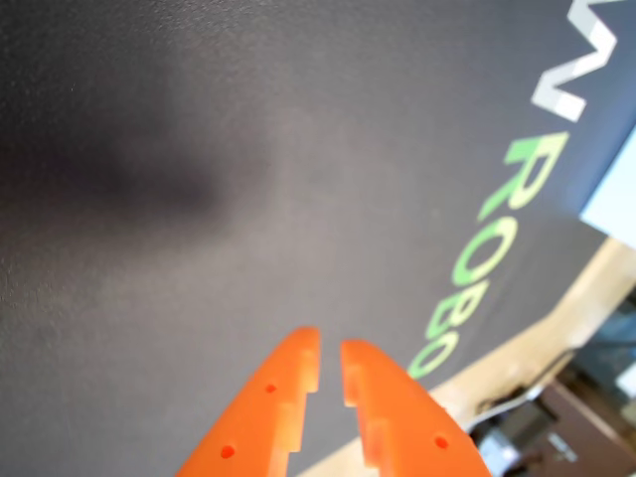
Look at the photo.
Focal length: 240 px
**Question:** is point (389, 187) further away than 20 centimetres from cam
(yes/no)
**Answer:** No.

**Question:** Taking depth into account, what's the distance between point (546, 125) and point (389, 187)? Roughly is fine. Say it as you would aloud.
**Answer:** Sixteen centimetres.

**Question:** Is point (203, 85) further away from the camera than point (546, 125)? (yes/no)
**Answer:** No.

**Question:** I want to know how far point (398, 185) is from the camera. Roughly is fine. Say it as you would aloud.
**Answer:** Fifteen centimetres.

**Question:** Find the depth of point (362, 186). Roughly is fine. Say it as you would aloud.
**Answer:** Thirteen centimetres.

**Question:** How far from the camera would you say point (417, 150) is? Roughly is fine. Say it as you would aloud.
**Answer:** Fourteen centimetres.

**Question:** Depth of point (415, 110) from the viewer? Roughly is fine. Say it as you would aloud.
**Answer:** Thirteen centimetres.

